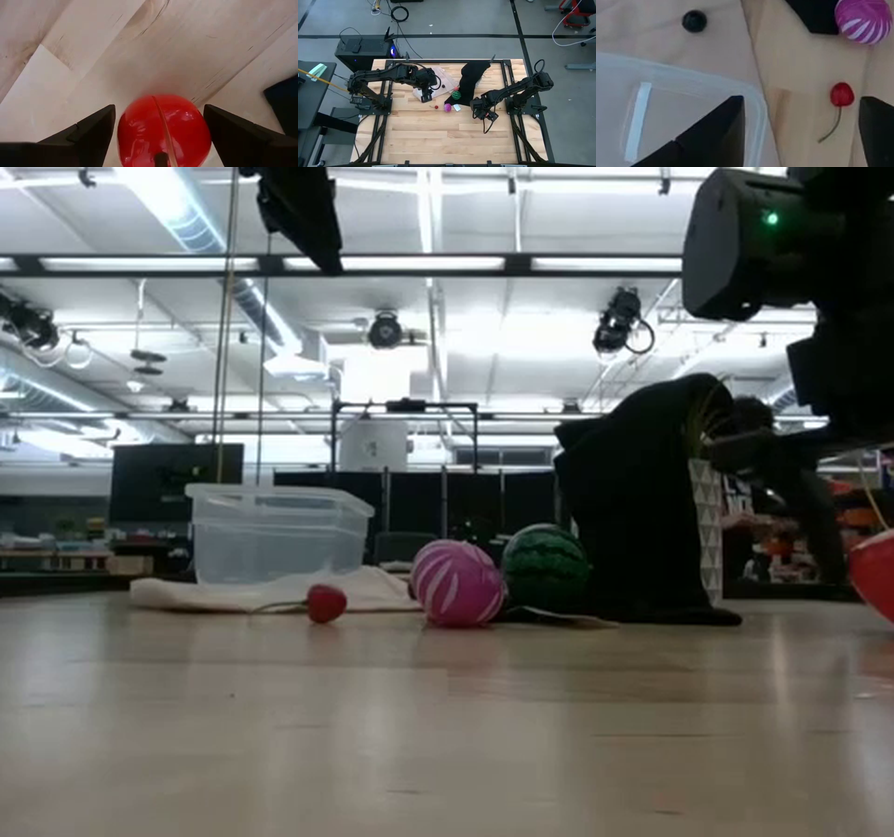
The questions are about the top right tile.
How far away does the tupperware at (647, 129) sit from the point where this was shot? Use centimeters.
36.9 cm
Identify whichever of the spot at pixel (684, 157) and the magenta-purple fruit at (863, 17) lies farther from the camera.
the magenta-purple fruit at (863, 17)
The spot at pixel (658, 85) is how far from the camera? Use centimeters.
36.8 cm
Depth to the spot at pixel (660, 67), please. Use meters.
0.365 m
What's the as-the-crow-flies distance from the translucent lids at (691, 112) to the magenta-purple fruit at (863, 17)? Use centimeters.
19.4 cm
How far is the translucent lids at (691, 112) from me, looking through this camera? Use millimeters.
363 mm
